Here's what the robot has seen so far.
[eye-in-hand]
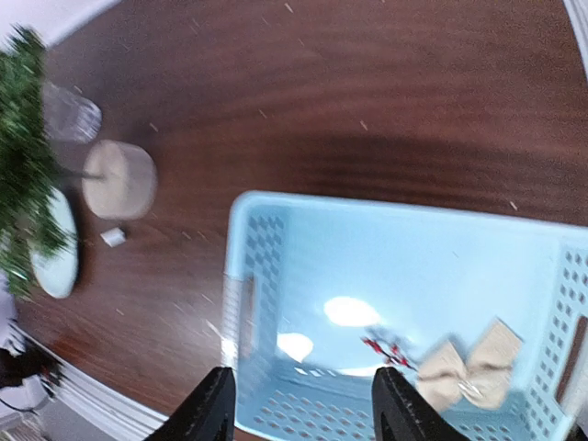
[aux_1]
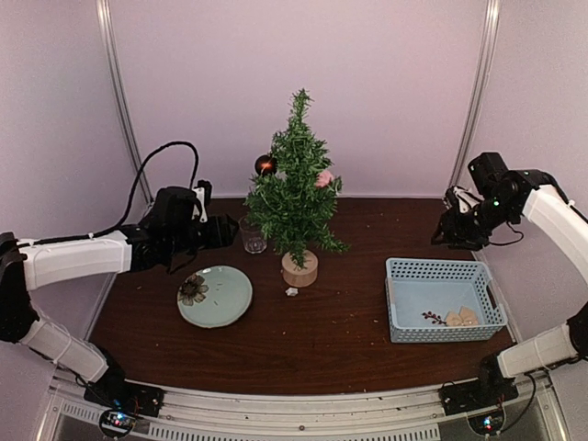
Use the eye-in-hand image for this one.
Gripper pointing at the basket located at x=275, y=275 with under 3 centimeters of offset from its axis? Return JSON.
{"estimate": false}
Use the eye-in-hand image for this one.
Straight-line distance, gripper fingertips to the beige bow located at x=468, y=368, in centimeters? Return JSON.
{"estimate_cm": 23.3}
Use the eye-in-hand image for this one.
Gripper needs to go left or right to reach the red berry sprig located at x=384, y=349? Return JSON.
{"estimate": "right"}
